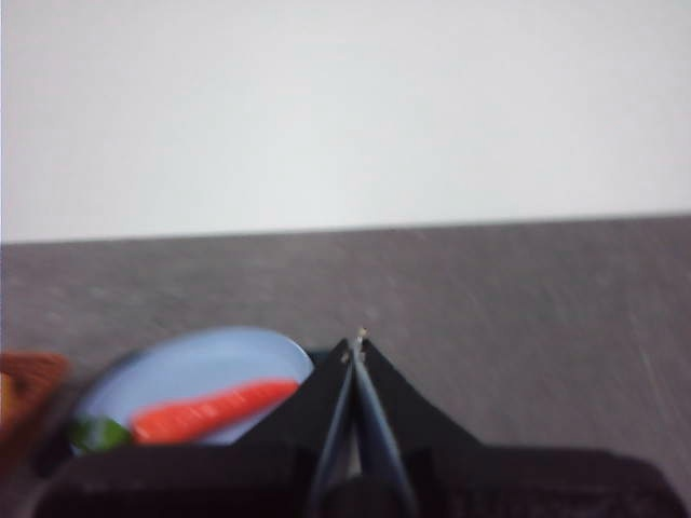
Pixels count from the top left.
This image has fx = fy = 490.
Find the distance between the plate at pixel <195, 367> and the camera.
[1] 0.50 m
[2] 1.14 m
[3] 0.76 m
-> [1]
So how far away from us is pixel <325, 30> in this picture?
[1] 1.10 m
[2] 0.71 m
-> [2]
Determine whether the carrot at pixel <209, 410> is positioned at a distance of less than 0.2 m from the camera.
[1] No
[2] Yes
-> [1]
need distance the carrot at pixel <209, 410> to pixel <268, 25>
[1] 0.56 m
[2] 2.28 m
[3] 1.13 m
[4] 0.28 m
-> [1]
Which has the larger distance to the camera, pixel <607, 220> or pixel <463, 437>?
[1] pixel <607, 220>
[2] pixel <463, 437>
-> [1]
